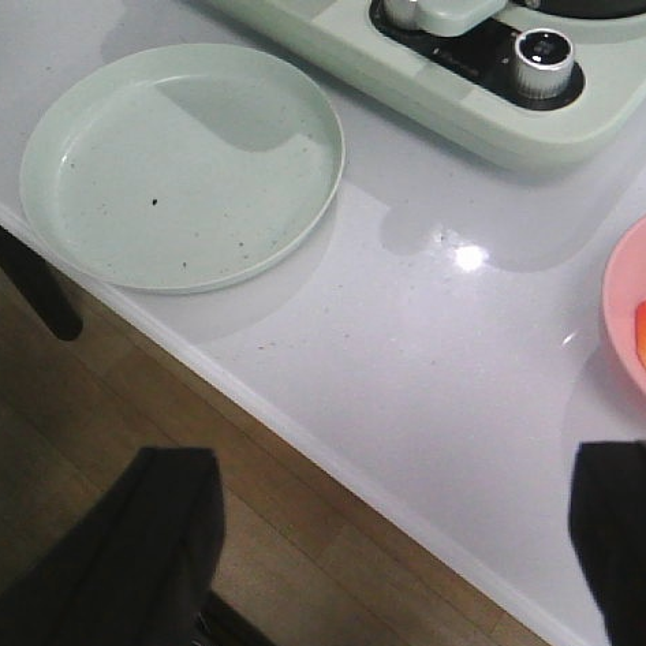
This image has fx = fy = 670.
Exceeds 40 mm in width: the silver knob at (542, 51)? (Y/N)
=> N.
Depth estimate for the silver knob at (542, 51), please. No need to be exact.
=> 350 mm.
